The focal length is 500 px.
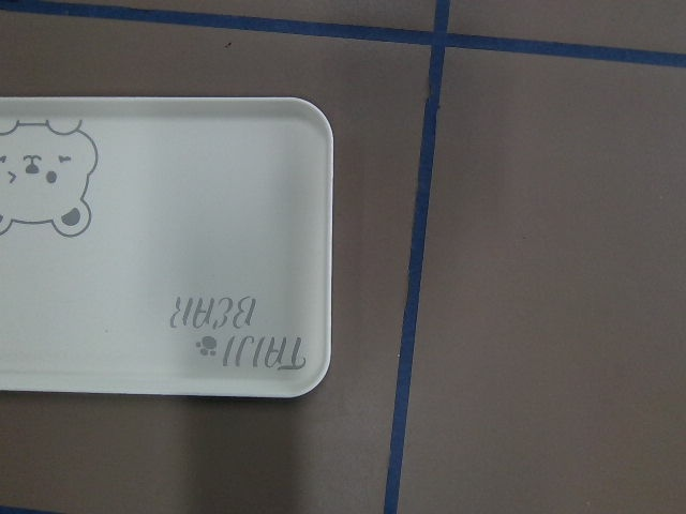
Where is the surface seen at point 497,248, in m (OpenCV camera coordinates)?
(0.116, -0.005, 0.374)

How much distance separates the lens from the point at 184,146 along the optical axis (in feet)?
1.242

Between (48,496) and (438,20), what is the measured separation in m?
0.477

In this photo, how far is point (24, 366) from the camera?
15.13 inches

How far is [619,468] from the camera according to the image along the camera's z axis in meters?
0.374

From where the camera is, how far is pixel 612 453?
1.225 ft

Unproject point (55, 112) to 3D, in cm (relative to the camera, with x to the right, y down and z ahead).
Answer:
(-22.3, -11.0, 38.0)

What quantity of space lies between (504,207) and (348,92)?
14.6cm

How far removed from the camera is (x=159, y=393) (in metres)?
0.377

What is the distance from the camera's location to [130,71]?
15.00 inches

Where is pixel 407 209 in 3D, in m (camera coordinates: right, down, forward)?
(0.048, -0.035, 0.375)

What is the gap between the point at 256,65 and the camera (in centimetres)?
37.8

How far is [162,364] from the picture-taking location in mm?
381

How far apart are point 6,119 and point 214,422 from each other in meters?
0.285

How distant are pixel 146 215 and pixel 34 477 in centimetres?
22.5

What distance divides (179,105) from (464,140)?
21.8cm

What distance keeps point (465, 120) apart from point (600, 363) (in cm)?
21.0

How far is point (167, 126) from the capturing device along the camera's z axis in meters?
0.379
